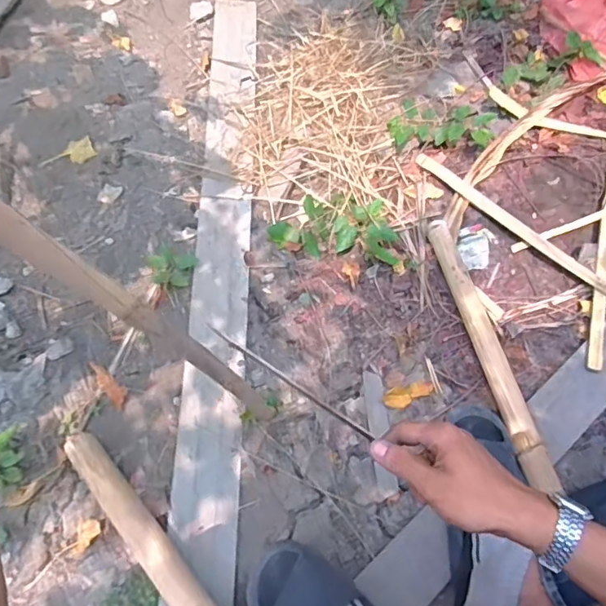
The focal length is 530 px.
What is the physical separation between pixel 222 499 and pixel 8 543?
12.62 inches

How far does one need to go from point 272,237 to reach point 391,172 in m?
0.296

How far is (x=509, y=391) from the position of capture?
817mm

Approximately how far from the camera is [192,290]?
3.477 ft

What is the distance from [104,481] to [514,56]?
4.137 feet

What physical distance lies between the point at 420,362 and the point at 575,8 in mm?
1021

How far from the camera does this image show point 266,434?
927 mm

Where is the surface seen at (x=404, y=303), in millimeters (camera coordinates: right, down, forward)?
(200, -1, 1001)

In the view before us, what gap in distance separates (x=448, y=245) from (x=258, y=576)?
2.052 ft

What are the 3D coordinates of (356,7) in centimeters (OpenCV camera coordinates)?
(14.3, -79.1, 135.1)

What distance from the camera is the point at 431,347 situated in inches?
37.54

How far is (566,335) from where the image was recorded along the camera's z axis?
2.952 feet

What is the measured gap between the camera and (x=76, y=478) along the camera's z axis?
944mm

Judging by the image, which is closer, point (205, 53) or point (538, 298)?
point (538, 298)

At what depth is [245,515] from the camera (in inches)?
34.32

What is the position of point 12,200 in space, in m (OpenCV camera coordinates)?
(-0.602, -0.221, 1.190)

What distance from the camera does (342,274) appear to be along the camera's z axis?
105.7 cm

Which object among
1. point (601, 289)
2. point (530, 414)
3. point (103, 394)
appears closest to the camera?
point (530, 414)

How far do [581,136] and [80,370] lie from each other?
1135 mm

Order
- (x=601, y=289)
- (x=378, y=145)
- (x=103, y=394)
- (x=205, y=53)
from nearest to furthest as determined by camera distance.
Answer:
(x=601, y=289)
(x=103, y=394)
(x=378, y=145)
(x=205, y=53)

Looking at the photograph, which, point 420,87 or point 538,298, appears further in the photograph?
point 420,87

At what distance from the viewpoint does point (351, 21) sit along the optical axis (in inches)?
52.12
